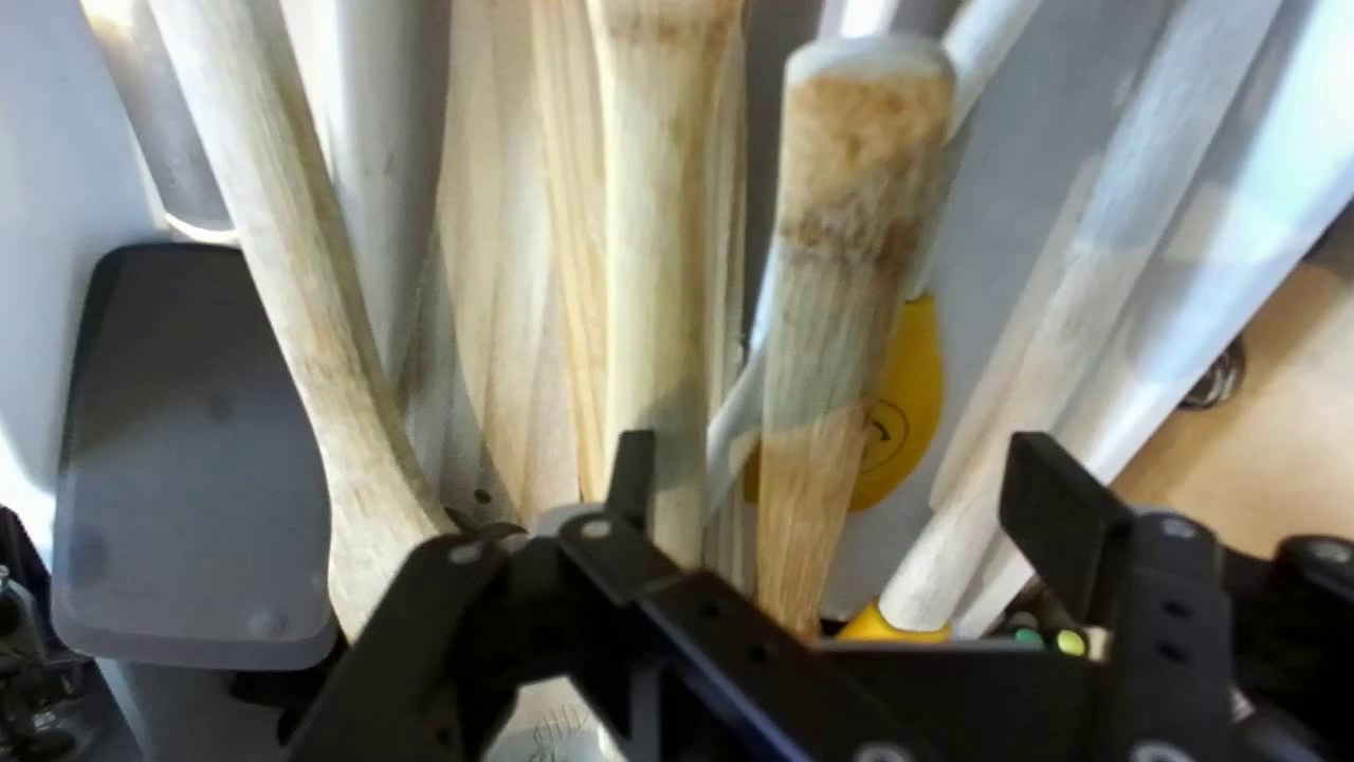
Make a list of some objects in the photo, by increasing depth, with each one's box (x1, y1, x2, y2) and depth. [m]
wooden handle: [757, 37, 953, 635]; 0.115 m
wooden handle: [590, 0, 742, 565]; 0.131 m
wooden handle: [151, 0, 450, 637]; 0.138 m
wooden handle: [879, 0, 1277, 631]; 0.149 m
wooden board: [1114, 214, 1354, 557]; 0.181 m
wooden board: [435, 1, 579, 526]; 0.198 m
dark gray plastic box: [52, 244, 336, 669]; 0.218 m
yellow plastic tool: [744, 293, 943, 511]; 0.224 m

